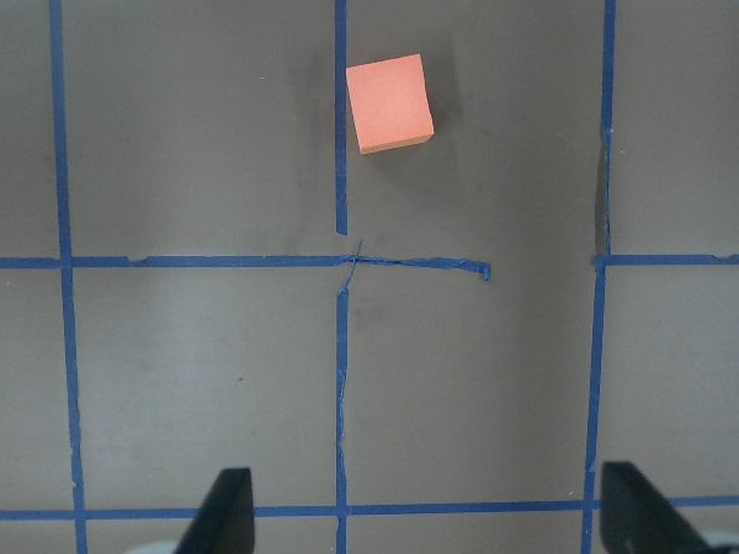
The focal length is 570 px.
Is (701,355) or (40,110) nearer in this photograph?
(40,110)

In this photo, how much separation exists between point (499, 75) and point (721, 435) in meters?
0.40

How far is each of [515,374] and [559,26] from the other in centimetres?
31.5

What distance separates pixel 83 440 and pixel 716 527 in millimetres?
613

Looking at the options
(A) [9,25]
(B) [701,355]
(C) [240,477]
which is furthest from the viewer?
(B) [701,355]

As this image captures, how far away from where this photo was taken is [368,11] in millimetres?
493

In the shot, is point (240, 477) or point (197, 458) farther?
point (197, 458)

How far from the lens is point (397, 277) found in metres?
0.52

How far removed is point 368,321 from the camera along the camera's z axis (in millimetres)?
524

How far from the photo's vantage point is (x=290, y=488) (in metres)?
0.54

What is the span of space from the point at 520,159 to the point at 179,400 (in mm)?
380

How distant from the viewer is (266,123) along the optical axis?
0.50 meters

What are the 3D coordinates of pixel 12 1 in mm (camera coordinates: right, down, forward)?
(-301, -233, 484)

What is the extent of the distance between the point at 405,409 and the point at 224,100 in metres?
0.32

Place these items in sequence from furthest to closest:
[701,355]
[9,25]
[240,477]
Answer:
[701,355]
[9,25]
[240,477]

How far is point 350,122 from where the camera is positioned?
1.651 ft

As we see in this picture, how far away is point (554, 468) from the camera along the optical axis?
54.5 centimetres

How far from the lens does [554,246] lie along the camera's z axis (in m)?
0.52

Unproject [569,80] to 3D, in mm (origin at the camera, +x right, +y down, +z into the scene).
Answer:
(178, -174, 503)

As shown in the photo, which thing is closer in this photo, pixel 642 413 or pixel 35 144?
pixel 35 144

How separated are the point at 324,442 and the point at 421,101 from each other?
317 millimetres

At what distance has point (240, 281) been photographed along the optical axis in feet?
1.70

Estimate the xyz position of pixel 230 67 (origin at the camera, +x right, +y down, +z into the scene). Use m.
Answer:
(-0.120, -0.181, 0.495)
